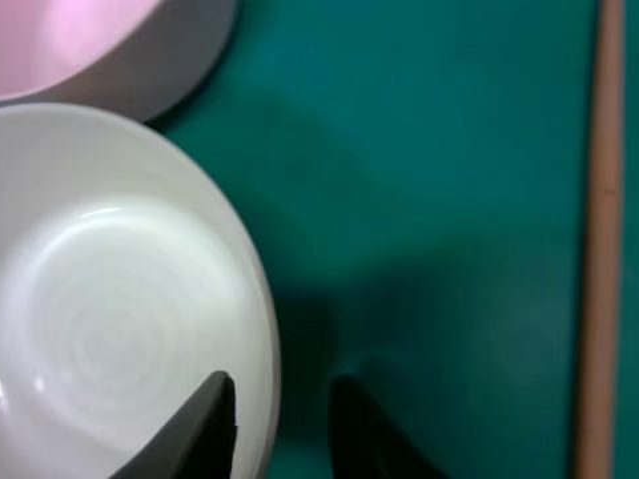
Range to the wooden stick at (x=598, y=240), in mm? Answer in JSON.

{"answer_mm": 121}

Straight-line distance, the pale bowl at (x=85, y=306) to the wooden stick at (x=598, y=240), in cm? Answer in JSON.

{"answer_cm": 14.7}

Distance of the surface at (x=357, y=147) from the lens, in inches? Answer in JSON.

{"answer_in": 5.6}

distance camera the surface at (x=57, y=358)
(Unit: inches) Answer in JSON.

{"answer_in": 4.9}

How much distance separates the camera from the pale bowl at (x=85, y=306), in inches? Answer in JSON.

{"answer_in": 5.0}

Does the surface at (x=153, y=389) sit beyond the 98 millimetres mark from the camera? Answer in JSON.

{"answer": true}

